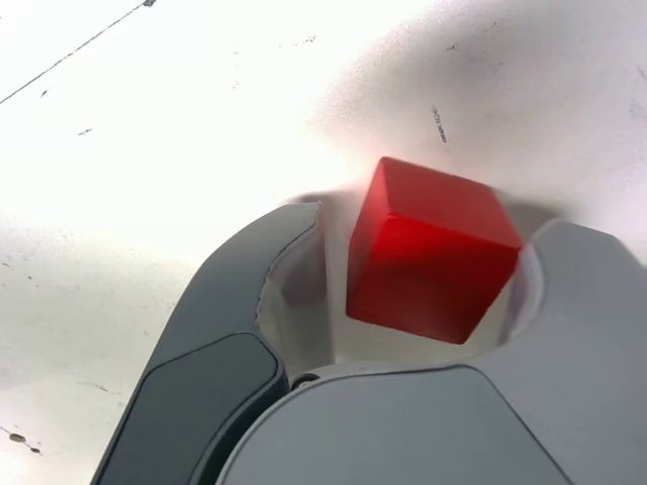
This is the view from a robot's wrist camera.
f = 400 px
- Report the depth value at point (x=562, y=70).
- 11.4 cm
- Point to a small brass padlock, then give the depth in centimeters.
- not in frame
